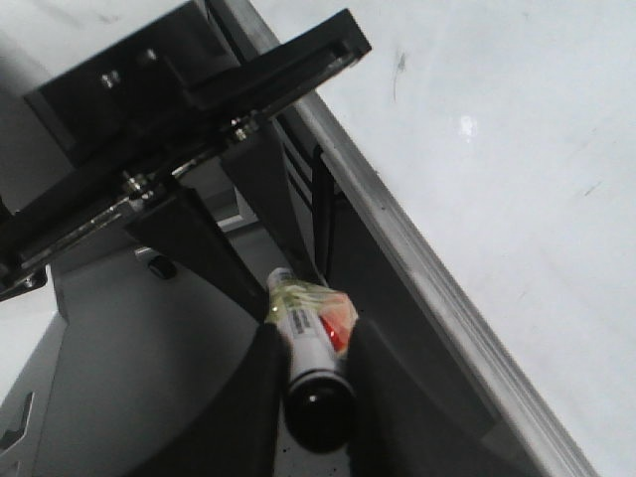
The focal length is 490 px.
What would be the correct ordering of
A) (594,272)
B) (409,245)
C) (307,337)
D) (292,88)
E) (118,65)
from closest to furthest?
(307,337), (118,65), (292,88), (594,272), (409,245)

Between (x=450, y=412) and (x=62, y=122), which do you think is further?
(x=450, y=412)

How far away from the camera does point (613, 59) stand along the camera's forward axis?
0.21 metres

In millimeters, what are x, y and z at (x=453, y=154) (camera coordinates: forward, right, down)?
(251, 71, -37)

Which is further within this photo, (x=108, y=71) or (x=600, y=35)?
(x=600, y=35)

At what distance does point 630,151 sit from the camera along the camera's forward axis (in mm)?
199

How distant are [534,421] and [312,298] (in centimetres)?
12.8

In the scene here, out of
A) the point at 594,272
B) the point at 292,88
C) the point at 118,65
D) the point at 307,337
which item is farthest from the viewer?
the point at 594,272

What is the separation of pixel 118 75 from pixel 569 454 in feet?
0.72

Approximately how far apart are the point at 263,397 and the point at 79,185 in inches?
4.11

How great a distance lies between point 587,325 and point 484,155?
89mm

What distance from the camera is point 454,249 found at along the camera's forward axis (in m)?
0.24

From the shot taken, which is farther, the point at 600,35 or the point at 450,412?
the point at 450,412

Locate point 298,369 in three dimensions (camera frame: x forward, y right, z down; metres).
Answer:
(0.100, -0.003, 0.029)

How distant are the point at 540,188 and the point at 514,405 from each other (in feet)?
0.32

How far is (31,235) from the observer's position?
0.505ft

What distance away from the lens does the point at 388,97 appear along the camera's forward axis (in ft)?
0.93

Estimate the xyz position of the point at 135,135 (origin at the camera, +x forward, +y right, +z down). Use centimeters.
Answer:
(15.2, -5.5, -2.8)

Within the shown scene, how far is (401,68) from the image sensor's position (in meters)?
0.28

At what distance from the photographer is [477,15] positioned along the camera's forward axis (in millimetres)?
252

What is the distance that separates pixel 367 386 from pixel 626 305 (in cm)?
15.5

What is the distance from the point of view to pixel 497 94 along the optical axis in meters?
0.24

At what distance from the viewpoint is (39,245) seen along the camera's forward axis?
157 millimetres
